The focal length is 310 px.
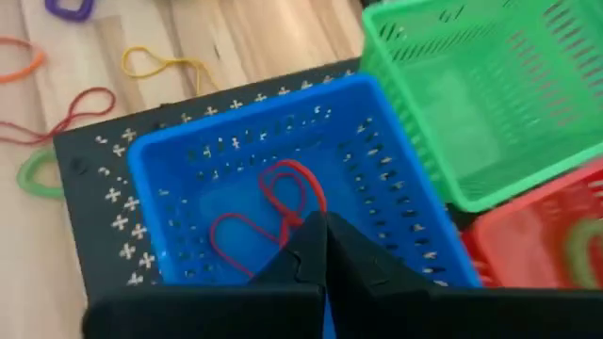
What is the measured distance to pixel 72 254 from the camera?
10.76 inches

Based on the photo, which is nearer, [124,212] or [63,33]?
[124,212]

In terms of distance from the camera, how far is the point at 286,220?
0.172 metres

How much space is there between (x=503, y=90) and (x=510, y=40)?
1.42 inches

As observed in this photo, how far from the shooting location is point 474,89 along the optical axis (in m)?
0.224

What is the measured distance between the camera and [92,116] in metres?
0.310

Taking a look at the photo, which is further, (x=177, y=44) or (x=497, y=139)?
(x=177, y=44)

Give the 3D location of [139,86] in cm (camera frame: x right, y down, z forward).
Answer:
(-17.1, -9.2, 32.7)

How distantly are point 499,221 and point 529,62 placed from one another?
0.119 meters

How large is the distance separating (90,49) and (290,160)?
0.297m

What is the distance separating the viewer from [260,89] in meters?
0.197

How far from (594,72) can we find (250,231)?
0.766ft

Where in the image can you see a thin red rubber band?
[290,219]

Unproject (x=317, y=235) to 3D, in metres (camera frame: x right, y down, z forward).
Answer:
(0.005, 0.017, 0.083)

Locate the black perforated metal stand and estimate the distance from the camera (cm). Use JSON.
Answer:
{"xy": [94, 188], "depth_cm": 16.5}

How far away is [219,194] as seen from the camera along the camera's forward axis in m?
0.171

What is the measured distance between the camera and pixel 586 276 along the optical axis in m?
0.184

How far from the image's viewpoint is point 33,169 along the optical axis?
0.286m

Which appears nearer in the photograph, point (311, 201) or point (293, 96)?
point (293, 96)
